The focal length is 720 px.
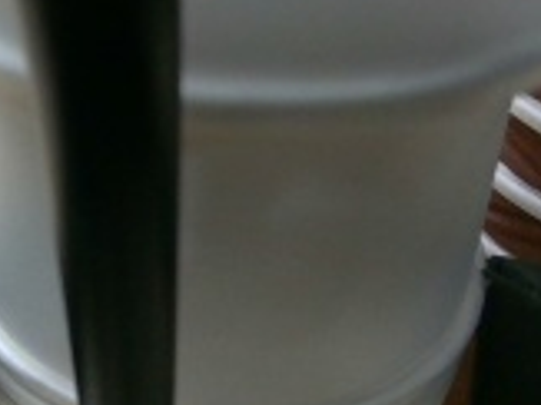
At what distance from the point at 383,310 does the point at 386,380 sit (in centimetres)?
1.0

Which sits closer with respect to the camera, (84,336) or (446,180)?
(84,336)

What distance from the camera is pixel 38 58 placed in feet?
0.097

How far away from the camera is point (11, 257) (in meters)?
0.064

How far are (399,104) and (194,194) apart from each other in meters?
0.016

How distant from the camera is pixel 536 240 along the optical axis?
0.448 ft

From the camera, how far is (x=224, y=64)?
1.84 inches

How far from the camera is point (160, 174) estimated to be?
0.034 meters

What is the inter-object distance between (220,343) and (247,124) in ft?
0.074

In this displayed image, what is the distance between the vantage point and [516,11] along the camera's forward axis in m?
0.051

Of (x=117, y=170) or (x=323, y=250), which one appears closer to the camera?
(x=117, y=170)

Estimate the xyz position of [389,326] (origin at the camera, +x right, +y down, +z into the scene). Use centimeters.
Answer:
(1.1, 1.2, 6.9)

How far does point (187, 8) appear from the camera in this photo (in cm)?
4.5

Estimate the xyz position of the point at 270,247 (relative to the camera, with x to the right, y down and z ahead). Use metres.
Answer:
(0.000, 0.004, 0.057)

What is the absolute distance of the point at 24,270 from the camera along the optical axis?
64mm

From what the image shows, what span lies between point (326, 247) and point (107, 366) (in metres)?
0.024

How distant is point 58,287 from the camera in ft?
0.208

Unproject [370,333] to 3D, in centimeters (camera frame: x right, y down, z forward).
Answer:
(0.9, 1.2, 6.8)

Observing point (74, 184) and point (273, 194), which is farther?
point (273, 194)
